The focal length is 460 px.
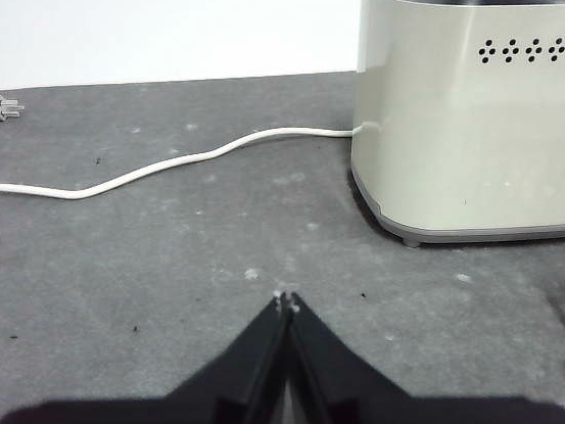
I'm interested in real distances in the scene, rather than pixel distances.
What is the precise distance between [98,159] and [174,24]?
31.5cm

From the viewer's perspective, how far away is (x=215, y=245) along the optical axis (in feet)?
1.179

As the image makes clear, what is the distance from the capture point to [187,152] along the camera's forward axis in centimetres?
50.7

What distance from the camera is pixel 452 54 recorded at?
264 millimetres

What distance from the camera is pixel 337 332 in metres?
0.281

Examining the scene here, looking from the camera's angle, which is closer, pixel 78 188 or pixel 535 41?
pixel 535 41

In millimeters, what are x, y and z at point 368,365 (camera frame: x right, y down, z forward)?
(17, 30, 90)

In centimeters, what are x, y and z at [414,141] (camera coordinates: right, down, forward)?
(8.5, -4.6, 30.1)

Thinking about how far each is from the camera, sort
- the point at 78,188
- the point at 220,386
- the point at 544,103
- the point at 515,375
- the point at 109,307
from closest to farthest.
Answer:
1. the point at 220,386
2. the point at 515,375
3. the point at 544,103
4. the point at 109,307
5. the point at 78,188

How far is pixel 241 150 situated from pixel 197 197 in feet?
0.348

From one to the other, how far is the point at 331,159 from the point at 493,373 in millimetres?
277

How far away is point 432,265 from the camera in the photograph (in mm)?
333

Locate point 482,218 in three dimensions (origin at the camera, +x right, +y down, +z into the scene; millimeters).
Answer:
(139, 4, 322)

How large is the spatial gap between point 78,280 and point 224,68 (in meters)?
0.509

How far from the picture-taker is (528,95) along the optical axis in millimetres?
275

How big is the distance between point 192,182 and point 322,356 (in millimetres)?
371

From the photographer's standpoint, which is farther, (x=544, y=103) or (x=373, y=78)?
(x=373, y=78)

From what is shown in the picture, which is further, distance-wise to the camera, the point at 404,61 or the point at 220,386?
the point at 404,61

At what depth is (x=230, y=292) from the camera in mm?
313

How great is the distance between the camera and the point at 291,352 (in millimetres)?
108

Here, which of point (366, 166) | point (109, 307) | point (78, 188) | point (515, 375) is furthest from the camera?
point (78, 188)

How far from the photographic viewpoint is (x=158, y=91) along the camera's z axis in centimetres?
69.0

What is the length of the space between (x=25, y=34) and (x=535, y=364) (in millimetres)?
767
